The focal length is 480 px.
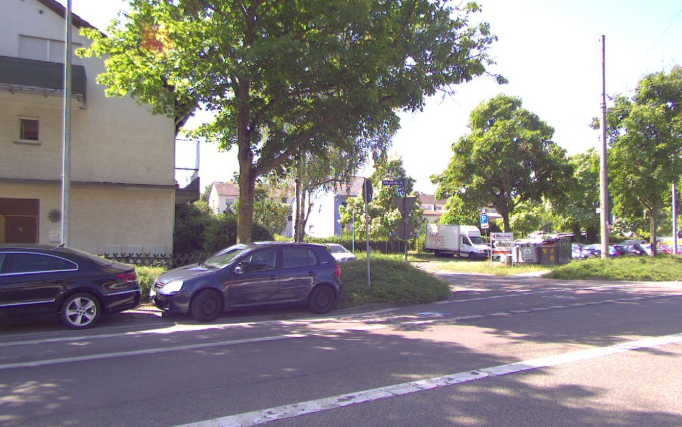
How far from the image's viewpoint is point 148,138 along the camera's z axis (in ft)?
58.3

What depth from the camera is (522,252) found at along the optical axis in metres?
33.2

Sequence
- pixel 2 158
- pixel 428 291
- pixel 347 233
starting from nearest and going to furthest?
1. pixel 428 291
2. pixel 2 158
3. pixel 347 233

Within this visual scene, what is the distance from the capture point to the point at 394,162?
47.2 meters

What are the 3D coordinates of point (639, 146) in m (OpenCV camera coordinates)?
(13.85, -2.95, 23.44)

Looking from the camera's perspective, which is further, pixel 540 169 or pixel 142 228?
pixel 540 169

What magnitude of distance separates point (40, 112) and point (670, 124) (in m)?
26.8

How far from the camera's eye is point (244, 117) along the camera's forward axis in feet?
43.1

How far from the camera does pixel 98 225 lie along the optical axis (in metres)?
16.9

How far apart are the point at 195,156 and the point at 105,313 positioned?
450 inches

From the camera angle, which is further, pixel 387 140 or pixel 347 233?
pixel 347 233

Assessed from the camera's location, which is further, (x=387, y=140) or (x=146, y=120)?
(x=387, y=140)

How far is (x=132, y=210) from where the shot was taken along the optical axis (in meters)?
17.5

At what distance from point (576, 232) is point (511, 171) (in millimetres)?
42704

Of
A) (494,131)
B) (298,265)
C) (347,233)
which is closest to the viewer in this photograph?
(298,265)

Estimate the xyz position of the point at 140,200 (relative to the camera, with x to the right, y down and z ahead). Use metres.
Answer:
(-7.49, -0.46, 17.58)

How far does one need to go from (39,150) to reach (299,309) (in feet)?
38.8

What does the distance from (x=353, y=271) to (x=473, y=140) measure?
15.8 m

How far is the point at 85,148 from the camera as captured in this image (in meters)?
16.8

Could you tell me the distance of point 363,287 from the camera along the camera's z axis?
12.0 m

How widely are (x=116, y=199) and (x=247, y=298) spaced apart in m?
10.1

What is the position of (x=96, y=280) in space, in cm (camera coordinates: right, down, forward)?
(-430, 113, 819)

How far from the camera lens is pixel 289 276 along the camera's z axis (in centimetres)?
1002
